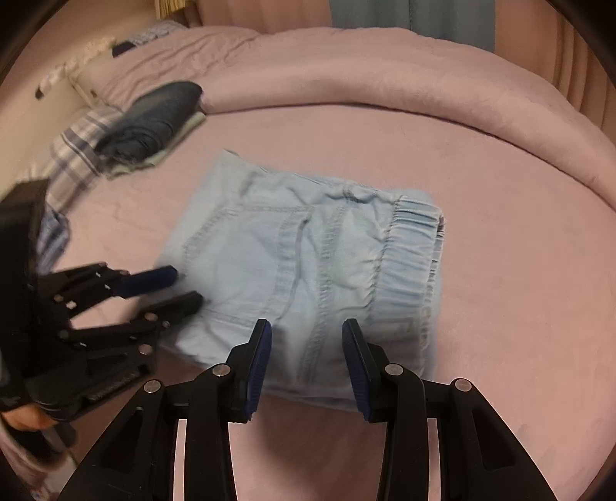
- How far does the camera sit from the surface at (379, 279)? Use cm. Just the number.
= 12.8
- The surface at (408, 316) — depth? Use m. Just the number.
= 0.115
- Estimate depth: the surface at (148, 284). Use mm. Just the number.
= 158
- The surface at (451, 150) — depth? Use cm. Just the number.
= 25.3
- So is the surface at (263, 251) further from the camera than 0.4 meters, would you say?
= Nope.
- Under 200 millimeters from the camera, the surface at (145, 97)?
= Nope.
